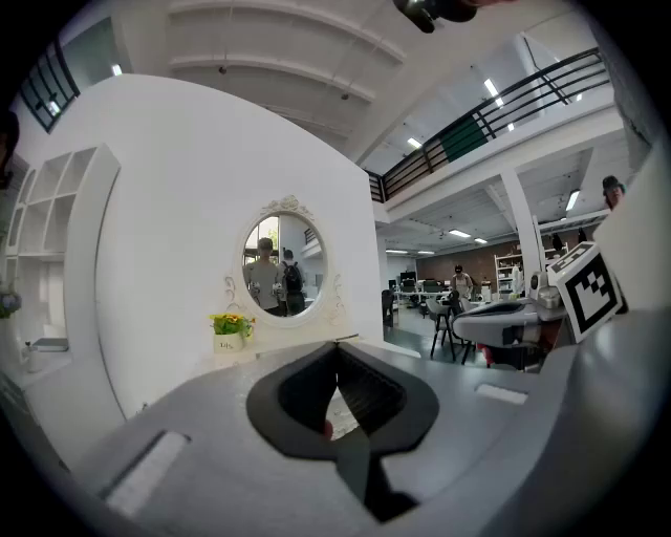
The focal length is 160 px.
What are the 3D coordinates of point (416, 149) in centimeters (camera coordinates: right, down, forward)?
(189.4, -276.5, 303.8)

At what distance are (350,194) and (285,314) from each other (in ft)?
3.087

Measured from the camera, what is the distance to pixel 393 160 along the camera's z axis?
366.3 cm

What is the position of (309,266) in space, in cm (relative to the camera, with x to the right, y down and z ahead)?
(-15.7, 0.8, 90.5)

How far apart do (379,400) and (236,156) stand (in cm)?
117.1

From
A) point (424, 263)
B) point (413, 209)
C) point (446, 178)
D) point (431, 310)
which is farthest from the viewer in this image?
point (424, 263)

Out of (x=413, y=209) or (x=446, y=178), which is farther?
(x=413, y=209)

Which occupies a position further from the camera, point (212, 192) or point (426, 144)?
point (426, 144)

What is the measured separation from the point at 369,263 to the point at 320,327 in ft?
1.806

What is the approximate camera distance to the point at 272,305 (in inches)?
29.88

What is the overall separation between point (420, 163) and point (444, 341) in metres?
3.745

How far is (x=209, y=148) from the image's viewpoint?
673mm

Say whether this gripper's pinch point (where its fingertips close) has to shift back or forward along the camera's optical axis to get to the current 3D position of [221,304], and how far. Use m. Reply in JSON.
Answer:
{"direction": "forward", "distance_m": 0.518}

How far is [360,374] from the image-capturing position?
0.077 meters

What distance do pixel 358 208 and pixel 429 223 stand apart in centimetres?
376.7

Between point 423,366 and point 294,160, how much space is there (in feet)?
3.910

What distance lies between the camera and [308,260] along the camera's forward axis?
2.980 ft

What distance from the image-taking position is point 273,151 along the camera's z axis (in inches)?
34.05

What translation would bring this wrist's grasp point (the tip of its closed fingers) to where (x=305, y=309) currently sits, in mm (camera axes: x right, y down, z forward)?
(-181, 192, 735)

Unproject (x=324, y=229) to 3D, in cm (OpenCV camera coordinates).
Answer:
(-7.6, -22.1, 94.6)

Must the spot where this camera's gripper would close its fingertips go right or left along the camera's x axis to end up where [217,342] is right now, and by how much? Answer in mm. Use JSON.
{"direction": "left", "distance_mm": 478}

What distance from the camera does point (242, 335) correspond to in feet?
1.932

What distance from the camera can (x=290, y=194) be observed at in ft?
2.862

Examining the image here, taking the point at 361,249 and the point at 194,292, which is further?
the point at 361,249

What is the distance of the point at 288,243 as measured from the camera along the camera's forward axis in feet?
2.845

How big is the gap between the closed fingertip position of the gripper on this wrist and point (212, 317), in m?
0.680

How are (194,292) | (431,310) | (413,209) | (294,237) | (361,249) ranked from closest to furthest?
1. (194,292)
2. (294,237)
3. (361,249)
4. (431,310)
5. (413,209)
